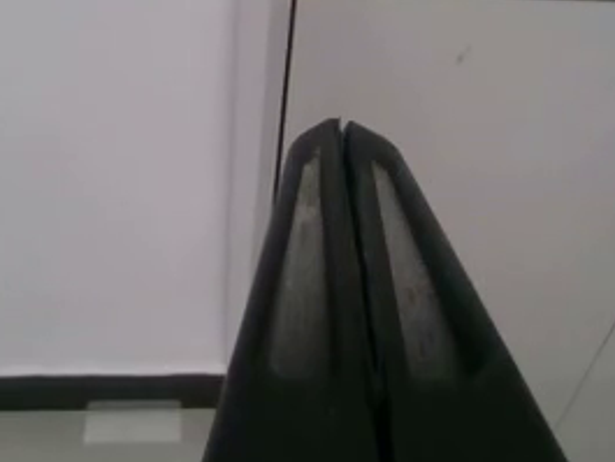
[request] So how far away from us is the spot at (597,40) in this picture? Answer in a sentence.
[reply] Relative to the camera, the spot at (597,40) sits at a depth of 32.9 centimetres.
[request] I want to know how far the spot at (360,33) is from the camera. Answer in a sentence.
[reply] Along the camera's viewing axis, the spot at (360,33) is 30.5 centimetres out.
[request] For this image, is the camera closer to the spot at (61,193) or not, when compared with the spot at (8,393)?
[reply] Yes.
[request] Depth estimate for the spot at (170,458), please. Tell me briefly.
[reply] The spot at (170,458) sits 81.8 centimetres from the camera.
[request] Between the spot at (581,145) and the spot at (142,66), what's closest to the camera? Answer in a sentence.
[reply] Of the two, the spot at (581,145) and the spot at (142,66), the one nearest the camera is the spot at (581,145).
[request] What's the as-the-crow-flies distance from the spot at (142,66) to the spot at (170,458)? Answer in a sentence.
[reply] The distance separating the spot at (142,66) and the spot at (170,458) is roughly 44.6 centimetres.
[request] How distant is the spot at (581,145) from the spot at (360,33)? Answer in a sentence.
[reply] The straight-line distance between the spot at (360,33) and the spot at (581,145) is 13.4 centimetres.
